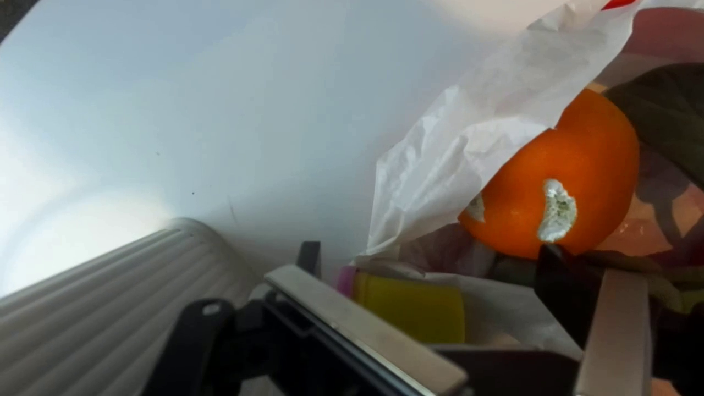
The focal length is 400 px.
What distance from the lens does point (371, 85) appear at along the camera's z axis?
20.8cm

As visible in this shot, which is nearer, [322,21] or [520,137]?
[520,137]

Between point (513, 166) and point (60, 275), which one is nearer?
point (60, 275)

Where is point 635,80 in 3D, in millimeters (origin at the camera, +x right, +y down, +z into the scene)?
(136, -58, 196)

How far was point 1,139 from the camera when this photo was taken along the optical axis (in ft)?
0.70

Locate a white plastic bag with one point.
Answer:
(439, 165)

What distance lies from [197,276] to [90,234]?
8.4cm

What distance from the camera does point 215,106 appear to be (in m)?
0.21

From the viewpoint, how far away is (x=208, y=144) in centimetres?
21.2

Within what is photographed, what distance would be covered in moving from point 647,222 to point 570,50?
0.369 feet

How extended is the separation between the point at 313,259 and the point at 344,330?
0.166 ft

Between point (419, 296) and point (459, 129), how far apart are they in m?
0.08

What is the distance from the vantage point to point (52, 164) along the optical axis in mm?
213

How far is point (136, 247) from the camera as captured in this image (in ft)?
0.56

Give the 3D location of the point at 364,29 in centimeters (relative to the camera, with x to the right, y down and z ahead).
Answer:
(0.5, -8.7, 20.6)

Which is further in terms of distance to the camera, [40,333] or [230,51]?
[230,51]

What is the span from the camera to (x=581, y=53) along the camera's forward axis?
0.482 ft

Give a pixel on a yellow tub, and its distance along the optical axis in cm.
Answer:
(410, 313), 17.5 cm

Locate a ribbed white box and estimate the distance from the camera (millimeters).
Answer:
(154, 296), 145 millimeters

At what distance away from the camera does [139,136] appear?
21.2 centimetres
